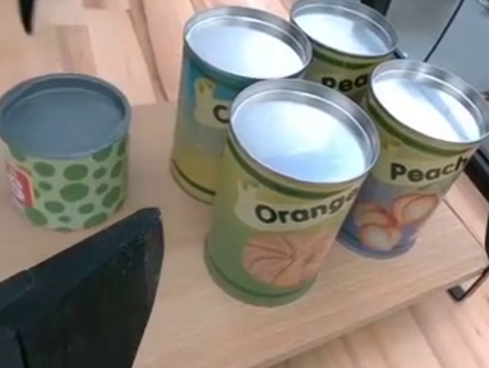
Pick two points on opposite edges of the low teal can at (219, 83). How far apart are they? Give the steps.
Real span ~ 10.1 cm
Edges: (171, 152), (268, 14)
Span in the image = sqrt((268 - 171)**2 + (152 - 14)**2) = 169 px
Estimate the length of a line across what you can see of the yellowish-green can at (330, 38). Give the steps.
Real span ~ 5.7 cm
Edges: (293, 22), (381, 62)
Span in the image = sqrt((381 - 293)**2 + (62 - 22)**2) = 97 px
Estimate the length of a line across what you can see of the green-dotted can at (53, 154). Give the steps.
Real span ~ 5.9 cm
Edges: (6, 167), (127, 136)
Span in the image = sqrt((127 - 6)**2 + (167 - 136)**2) = 125 px
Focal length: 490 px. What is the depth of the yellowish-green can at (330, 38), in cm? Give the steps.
Depth = focal length * real span / span in the image = 490 * 5.7 / 97 = 28.8 cm
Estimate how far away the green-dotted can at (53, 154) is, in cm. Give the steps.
Depth = focal length * real span / span in the image = 490 * 5.9 / 125 = 23.1 cm
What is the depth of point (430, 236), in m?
0.324
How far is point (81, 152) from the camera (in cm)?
23.7
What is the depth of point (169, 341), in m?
0.236
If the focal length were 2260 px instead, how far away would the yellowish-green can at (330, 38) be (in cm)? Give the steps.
Depth = focal length * real span / span in the image = 2260 * 5.7 / 97 = 132.8 cm
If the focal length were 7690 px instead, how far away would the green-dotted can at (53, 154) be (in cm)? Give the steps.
Depth = focal length * real span / span in the image = 7690 * 5.9 / 125 = 363.0 cm
